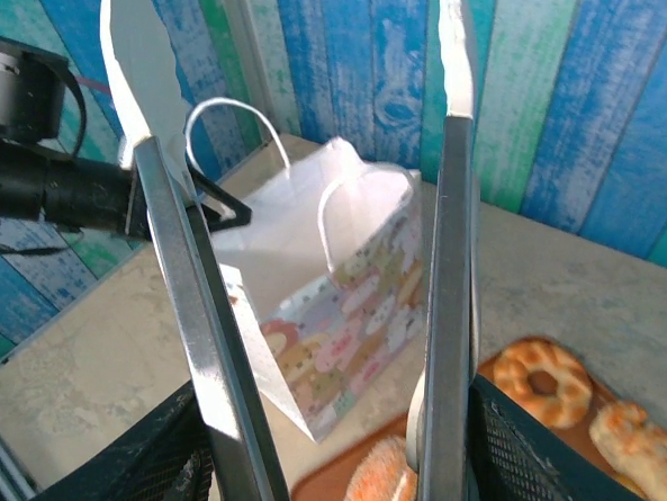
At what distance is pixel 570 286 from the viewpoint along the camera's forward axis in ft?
2.022

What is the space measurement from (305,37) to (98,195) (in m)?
0.570

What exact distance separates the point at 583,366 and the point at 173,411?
558 millimetres

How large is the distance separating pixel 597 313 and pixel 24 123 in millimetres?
652

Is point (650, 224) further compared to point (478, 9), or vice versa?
point (650, 224)

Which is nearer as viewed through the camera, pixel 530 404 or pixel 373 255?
pixel 373 255

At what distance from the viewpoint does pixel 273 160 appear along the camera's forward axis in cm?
89.2

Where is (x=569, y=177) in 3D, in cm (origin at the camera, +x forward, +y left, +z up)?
(63.8, -34.3, 10.6)

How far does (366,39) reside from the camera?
27.53 inches

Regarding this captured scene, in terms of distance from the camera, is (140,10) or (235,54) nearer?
(140,10)

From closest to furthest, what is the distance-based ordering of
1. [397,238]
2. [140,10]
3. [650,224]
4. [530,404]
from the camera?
[140,10], [397,238], [530,404], [650,224]

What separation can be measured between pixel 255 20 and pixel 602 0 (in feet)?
1.880

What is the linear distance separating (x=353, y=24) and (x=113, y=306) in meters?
0.591

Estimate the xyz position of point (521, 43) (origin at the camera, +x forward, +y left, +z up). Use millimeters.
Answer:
(561, -241, 266)

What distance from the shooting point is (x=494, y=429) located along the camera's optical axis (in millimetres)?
74

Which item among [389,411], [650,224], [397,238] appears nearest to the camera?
[397,238]

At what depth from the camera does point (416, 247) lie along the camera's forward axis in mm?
458

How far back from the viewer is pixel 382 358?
1.774ft

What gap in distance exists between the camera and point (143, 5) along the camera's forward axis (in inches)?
5.83

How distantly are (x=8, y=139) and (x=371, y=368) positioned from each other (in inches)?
16.41

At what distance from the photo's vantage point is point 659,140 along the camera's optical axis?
1.756ft

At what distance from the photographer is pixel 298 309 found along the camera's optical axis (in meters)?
0.349

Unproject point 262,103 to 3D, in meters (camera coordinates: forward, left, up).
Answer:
(0.933, 0.151, 0.313)
